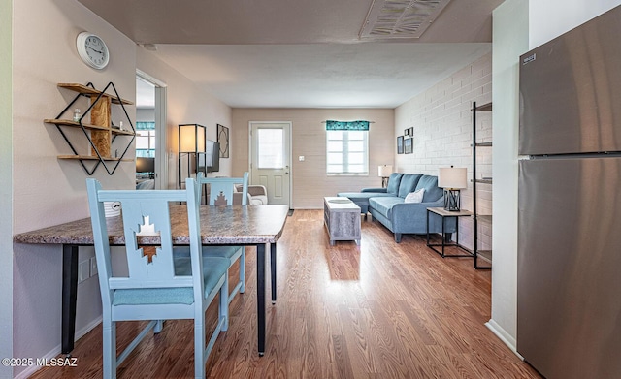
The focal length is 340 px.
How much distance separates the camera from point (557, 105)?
1.50 meters

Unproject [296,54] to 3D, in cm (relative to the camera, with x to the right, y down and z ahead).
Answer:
(-16, -154, 389)

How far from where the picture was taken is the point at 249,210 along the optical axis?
2.36 metres

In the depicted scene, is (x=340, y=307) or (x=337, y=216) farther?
(x=337, y=216)

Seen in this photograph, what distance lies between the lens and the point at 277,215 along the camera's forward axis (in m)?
2.12

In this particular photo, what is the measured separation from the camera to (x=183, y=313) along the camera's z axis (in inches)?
60.1

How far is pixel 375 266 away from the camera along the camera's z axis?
11.5ft

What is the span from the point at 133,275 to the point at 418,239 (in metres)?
4.05

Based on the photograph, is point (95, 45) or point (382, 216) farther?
point (382, 216)

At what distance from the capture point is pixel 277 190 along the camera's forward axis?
25.3ft

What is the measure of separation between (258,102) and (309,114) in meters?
1.27

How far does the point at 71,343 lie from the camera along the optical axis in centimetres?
187

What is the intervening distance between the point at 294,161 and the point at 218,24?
5.39m

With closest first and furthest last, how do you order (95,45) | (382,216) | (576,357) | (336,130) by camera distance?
(576,357) → (95,45) → (382,216) → (336,130)

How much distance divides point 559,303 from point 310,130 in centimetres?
652

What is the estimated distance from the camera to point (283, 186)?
773 centimetres

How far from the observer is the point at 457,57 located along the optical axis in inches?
160

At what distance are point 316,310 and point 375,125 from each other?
591cm

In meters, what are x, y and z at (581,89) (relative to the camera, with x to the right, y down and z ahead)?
(1.09, -0.40, 1.37)

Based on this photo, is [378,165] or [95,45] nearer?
[95,45]

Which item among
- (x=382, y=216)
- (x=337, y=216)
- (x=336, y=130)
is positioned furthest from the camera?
(x=336, y=130)

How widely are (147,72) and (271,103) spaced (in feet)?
11.4

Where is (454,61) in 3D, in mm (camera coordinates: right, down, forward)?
(1782, -1584, 4211)
